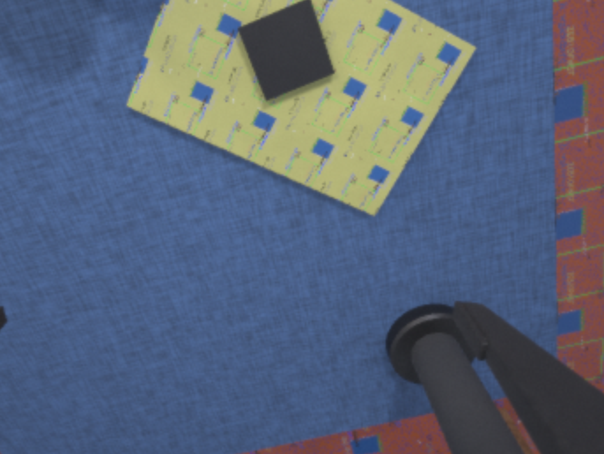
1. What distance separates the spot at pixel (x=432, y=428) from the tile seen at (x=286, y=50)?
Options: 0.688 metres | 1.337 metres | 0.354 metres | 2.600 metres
1.337 metres
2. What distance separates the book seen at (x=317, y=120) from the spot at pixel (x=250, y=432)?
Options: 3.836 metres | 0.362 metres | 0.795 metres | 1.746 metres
0.362 metres
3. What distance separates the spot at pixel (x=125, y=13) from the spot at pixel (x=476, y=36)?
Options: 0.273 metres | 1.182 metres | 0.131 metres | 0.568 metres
0.273 metres
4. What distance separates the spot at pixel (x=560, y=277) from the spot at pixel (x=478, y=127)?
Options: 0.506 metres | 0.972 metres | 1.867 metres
0.972 metres
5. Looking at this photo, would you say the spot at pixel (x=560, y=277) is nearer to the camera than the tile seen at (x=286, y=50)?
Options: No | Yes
No
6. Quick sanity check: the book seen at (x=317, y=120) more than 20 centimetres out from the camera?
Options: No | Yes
Yes
